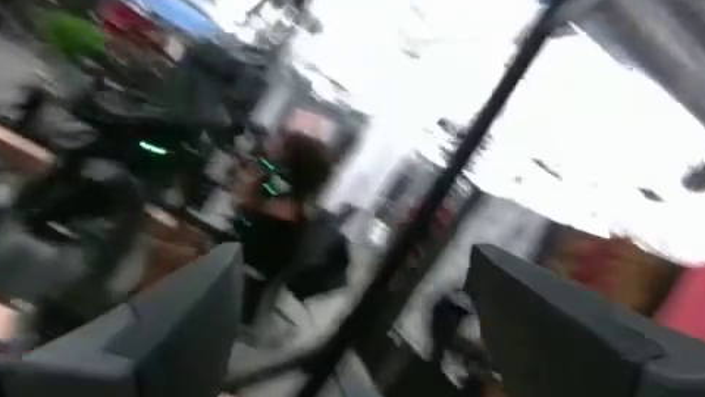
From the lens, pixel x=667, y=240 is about 3.85 metres away.
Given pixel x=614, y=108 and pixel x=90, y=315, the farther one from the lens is pixel x=614, y=108.
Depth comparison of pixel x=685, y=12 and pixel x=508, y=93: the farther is pixel x=685, y=12.
